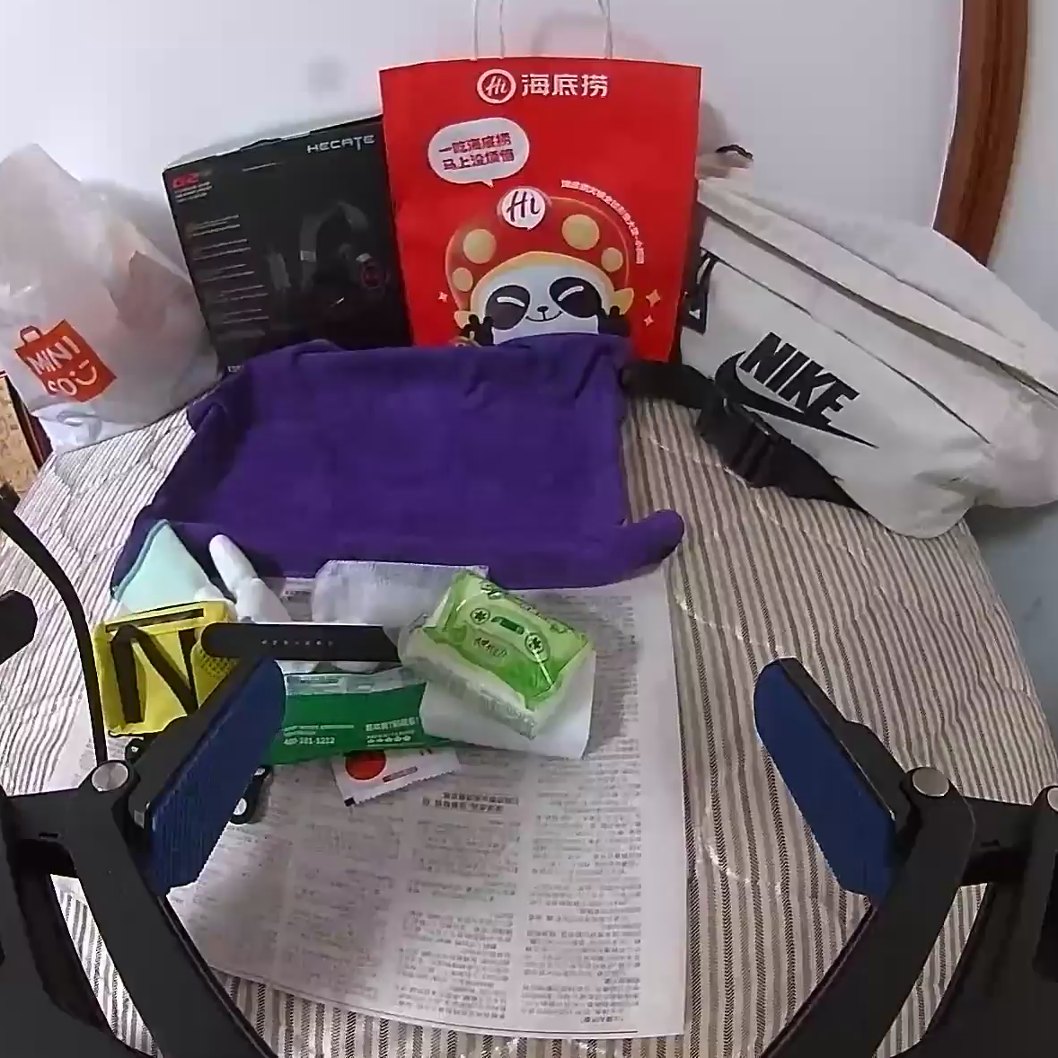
Between the purple towel at <417, 455> and the white Nike bag at <866, 338>, the nearer to the camera turns out to be the white Nike bag.
The span of the green tissue pack at <487, 642> from edge to edge is 5.3 centimetres.
The straight-line distance between the newspaper at <511, 894> and the green tissue pack at <487, 642> is 12.2 centimetres.
The distance between the lens and the newspaper is 20.7 centimetres.
